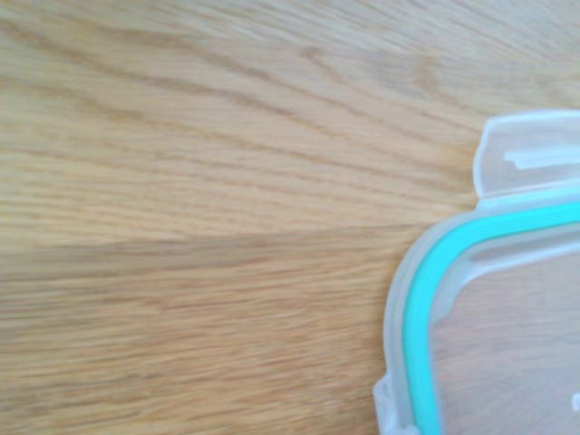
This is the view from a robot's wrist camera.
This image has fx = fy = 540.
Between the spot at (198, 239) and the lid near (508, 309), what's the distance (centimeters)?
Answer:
10.3cm.
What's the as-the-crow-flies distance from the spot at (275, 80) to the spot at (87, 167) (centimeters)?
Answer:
5.4cm.
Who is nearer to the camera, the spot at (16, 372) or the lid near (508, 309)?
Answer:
The spot at (16, 372).
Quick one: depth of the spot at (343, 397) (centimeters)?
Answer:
14.9cm.
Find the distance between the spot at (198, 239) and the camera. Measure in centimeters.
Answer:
13.5cm.
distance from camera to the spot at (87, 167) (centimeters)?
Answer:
12.5cm.
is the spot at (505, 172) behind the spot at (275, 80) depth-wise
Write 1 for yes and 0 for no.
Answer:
1
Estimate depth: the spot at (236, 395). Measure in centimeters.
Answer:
13.7cm.
